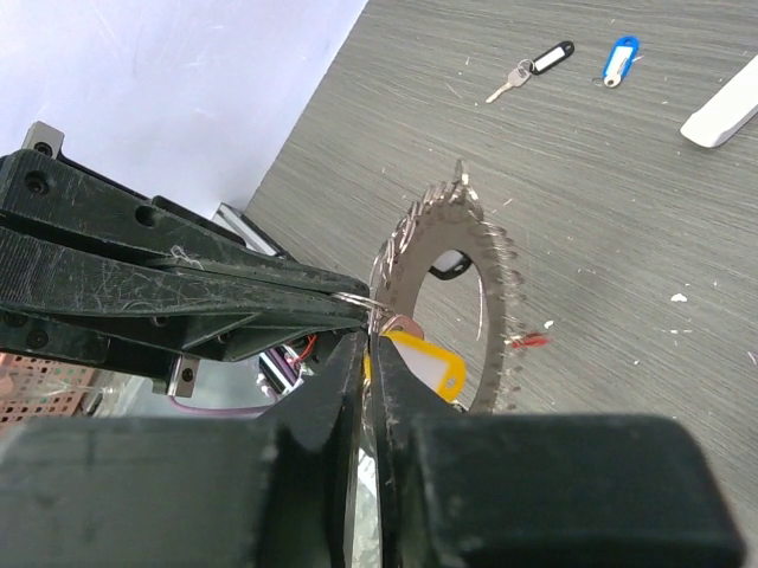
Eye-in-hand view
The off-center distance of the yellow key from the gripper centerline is 0.023 meters right.
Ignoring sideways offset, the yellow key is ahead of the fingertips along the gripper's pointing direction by 0.007 meters.
